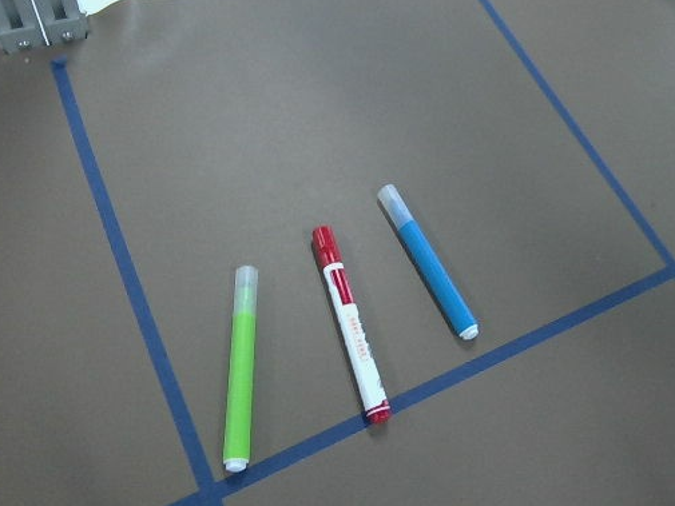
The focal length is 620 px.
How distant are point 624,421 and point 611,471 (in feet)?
0.126

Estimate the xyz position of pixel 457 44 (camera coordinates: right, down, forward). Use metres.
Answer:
(0.115, -0.199, 0.581)

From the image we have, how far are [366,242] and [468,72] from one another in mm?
210

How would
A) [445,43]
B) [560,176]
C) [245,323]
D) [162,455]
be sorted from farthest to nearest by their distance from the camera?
[445,43], [560,176], [245,323], [162,455]

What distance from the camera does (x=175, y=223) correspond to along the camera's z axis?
45.9 centimetres

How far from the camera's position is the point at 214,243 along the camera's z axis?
45.6 centimetres

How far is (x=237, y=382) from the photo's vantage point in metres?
0.403

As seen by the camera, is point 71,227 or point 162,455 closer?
point 162,455

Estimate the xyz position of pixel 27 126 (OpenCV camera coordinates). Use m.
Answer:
(-0.236, -0.097, 0.480)

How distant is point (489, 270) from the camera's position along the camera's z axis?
47.5 centimetres

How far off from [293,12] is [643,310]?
39.9 centimetres

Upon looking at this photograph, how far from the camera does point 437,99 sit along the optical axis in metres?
0.546

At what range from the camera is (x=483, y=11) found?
1.991 ft

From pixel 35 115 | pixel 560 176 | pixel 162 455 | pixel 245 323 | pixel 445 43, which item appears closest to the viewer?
pixel 162 455

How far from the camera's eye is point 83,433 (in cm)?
38.8

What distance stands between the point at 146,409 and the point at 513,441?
0.792 feet

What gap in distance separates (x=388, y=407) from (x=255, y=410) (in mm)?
86

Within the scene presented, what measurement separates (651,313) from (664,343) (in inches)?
1.00

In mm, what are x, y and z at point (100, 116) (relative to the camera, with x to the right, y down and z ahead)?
(-185, -107, 492)

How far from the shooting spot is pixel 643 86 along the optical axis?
0.590m

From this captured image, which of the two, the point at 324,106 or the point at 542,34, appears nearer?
the point at 324,106

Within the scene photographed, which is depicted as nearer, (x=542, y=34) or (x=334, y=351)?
(x=334, y=351)

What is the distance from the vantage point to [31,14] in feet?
1.577
